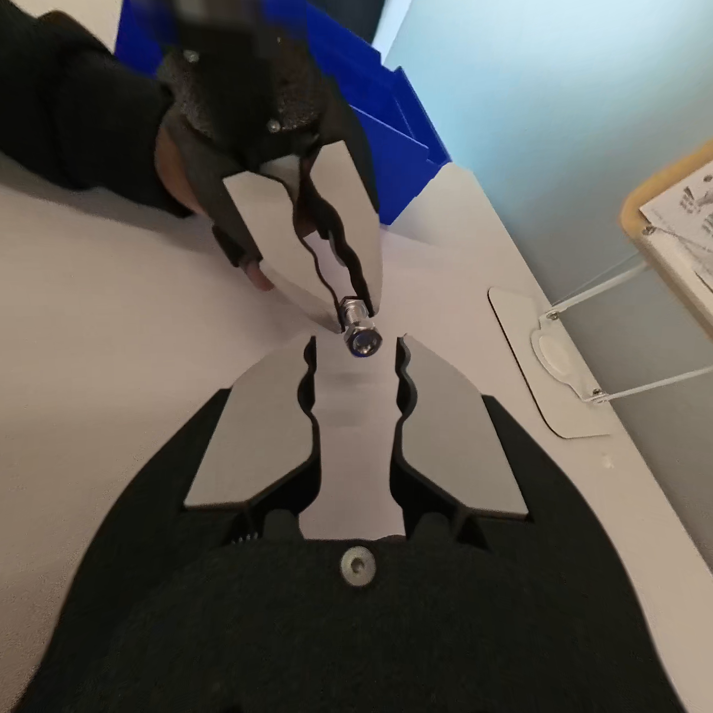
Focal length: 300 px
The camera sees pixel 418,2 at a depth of 87.5 centimetres.
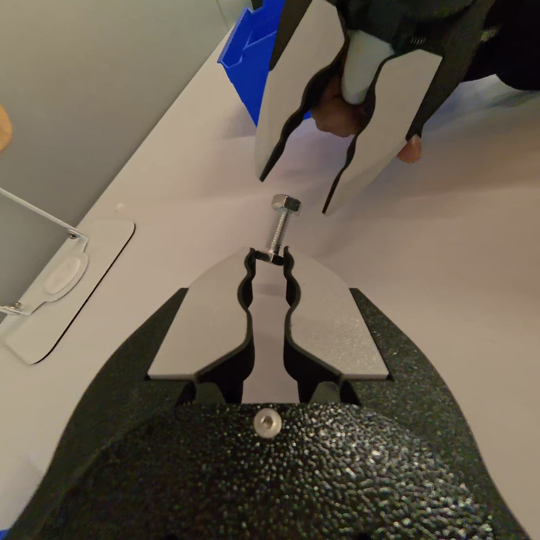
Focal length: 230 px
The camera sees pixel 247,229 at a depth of 25.6 centimetres.
